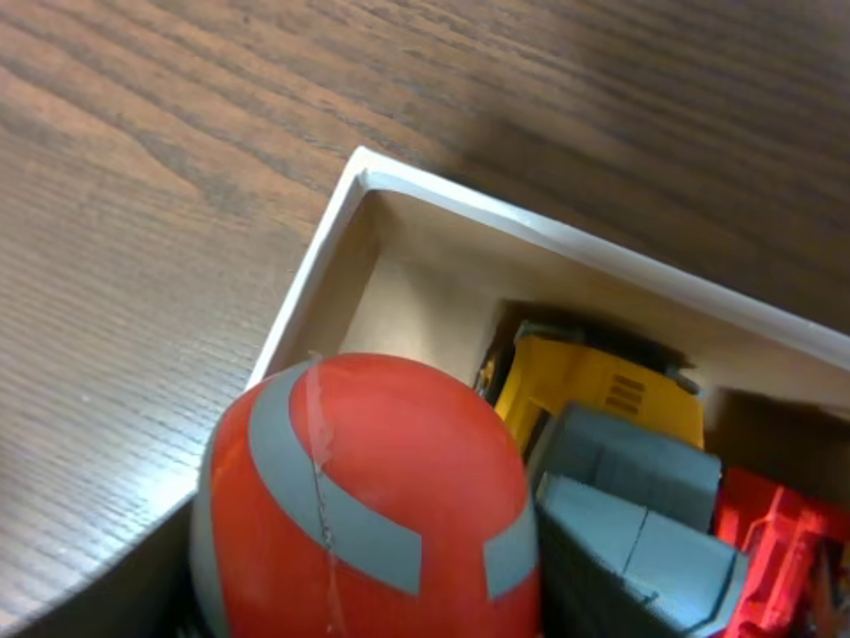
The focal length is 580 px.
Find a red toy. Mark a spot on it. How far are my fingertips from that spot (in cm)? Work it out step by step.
Where the fingertips would meet: at (358, 527), depth: about 9.5 cm
Red toy: at (367, 534), depth: about 6.2 cm
Forward = object depth - fingertip depth = 6.2 - 9.5 = -3.3 cm
Right of the fingertips: about 0.1 cm
Down from the fingertips: about -1.1 cm
Straight-line distance = sqrt(forward^2 + right^2 + down^2) = sqrt((-3.3)^2 + 0.1^2 + (-1.1)^2) = 3.5 cm
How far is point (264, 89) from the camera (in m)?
0.208
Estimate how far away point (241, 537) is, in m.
0.063
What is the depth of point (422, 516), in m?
0.064
